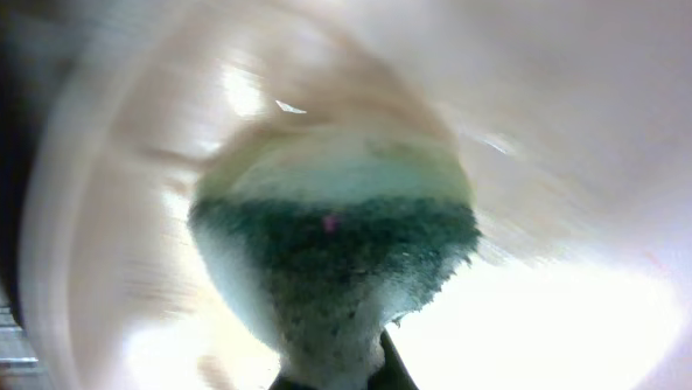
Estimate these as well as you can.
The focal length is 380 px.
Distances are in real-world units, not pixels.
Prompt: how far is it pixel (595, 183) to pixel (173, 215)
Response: 9.9 cm.

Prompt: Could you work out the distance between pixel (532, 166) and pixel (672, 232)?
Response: 4.9 cm.

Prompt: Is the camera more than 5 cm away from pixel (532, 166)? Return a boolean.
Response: True

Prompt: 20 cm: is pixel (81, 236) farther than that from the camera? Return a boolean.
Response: False

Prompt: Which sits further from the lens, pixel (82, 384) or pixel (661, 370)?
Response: Pixel (661, 370).

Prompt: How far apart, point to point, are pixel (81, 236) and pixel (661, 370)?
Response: 17.3 cm.

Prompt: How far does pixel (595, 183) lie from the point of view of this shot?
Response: 9.1 cm.

